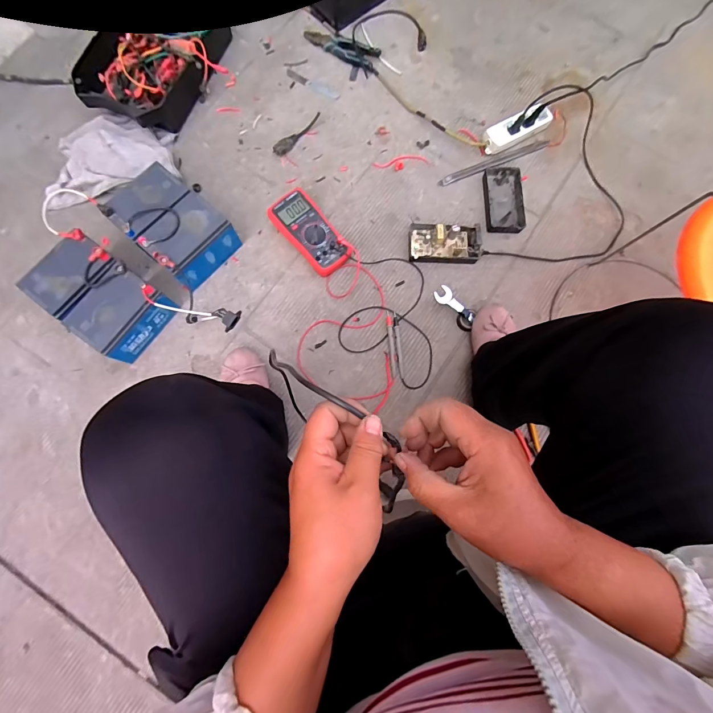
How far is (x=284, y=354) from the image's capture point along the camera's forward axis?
2.380 ft

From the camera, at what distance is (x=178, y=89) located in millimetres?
785

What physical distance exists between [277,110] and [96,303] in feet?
1.989

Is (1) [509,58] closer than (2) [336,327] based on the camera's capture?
No

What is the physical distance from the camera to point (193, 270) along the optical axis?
0.704 meters

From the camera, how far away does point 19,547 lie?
2.086 ft

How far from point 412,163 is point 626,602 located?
33.48 inches

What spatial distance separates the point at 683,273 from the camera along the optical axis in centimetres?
49.4

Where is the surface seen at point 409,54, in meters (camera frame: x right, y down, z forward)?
(0.133, -0.755, 0.886)

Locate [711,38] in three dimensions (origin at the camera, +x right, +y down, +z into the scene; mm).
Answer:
(984, -881, 980)

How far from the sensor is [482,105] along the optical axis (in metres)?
0.856

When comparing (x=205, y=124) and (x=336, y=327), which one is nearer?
(x=336, y=327)

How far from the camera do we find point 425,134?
831 mm

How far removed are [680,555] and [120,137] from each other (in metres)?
1.077

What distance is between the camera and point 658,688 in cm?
18.1

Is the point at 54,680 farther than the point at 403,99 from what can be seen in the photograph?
No

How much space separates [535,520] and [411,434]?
0.098 meters

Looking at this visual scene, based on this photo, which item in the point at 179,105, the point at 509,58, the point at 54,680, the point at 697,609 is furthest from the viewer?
the point at 509,58

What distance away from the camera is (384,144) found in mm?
840

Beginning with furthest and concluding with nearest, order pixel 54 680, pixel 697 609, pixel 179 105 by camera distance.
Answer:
pixel 179 105, pixel 54 680, pixel 697 609

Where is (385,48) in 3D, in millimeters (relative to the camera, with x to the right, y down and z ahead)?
(74, -779, 894)

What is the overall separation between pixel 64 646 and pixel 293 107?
117.2cm

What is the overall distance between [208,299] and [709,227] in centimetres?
83.4
